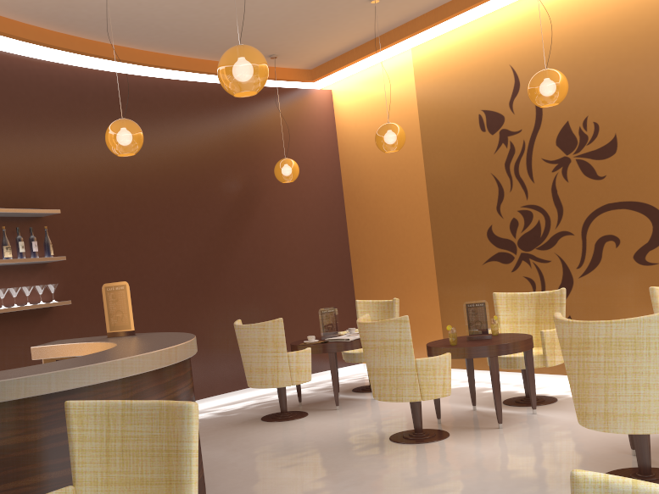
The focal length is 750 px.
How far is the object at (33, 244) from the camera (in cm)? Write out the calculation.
Edge pixels: (30, 227), (33, 258)
Actual size: about 28.6 cm
Size in the image = sqrt((33 - 30)^2 + (258 - 227)^2) = 31 px
Distance = focal length * actual size / size in the image = 750 * 28.6 / 31 = 691.9 cm
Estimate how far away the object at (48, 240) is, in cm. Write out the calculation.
Edge pixels: (46, 226), (49, 257)
Actual size: about 29.4 cm
Size in the image = sqrt((49 - 46)^2 + (257 - 226)^2) = 31 px
Distance = focal length * actual size / size in the image = 750 * 29.4 / 31 = 711.3 cm
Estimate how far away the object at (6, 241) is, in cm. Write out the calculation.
Edge pixels: (4, 226), (6, 259)
Actual size: about 29.3 cm
Size in the image = sqrt((6 - 4)^2 + (259 - 226)^2) = 33 px
Distance = focal length * actual size / size in the image = 750 * 29.3 / 33 = 665.9 cm
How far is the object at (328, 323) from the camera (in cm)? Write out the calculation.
Edge pixels: (327, 307), (330, 336)
Actual size: about 31.6 cm
Size in the image = sqrt((330 - 327)^2 + (336 - 307)^2) = 29 px
Distance = focal length * actual size / size in the image = 750 * 31.6 / 29 = 817.2 cm
